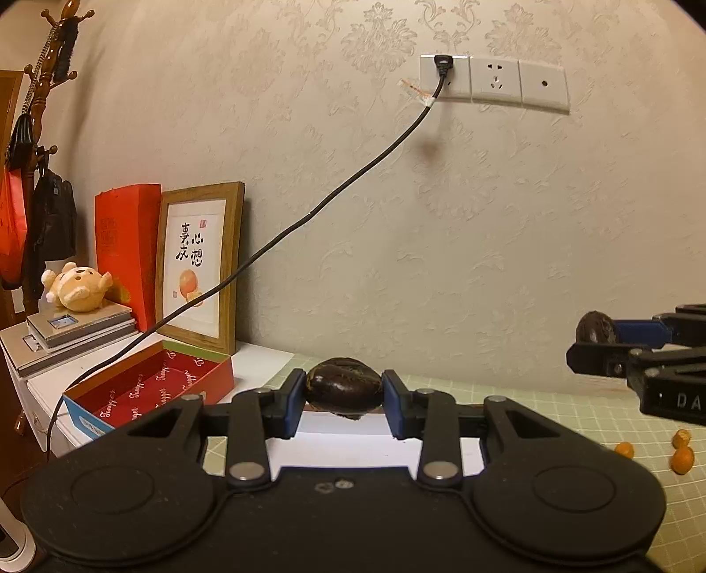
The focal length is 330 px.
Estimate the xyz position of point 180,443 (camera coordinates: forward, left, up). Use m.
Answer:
(0.068, 0.041, -0.036)

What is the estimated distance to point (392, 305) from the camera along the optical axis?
58.8cm

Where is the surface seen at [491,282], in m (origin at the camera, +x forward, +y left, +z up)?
(0.517, -0.245, 0.028)

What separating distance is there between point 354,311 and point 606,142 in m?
0.570

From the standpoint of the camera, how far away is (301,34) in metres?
0.505

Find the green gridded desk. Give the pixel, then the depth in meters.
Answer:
(574,406), 0.444 meters

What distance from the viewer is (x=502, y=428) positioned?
0.249ft

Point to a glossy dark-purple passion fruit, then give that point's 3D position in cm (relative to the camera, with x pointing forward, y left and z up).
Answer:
[343,388], at (13.6, 0.1, -3.8)

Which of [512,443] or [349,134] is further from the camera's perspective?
[349,134]

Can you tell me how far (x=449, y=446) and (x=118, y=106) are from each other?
1.218m

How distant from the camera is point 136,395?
0.455 metres

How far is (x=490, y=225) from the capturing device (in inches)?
19.49

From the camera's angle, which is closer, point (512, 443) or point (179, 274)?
point (512, 443)

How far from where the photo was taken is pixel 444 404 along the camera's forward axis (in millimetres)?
96

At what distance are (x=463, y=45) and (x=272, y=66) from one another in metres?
0.382

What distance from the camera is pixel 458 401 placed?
0.480 metres

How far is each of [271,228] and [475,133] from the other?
425 mm

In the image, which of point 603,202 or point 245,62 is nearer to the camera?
point 603,202

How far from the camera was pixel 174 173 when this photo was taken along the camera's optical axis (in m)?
0.699
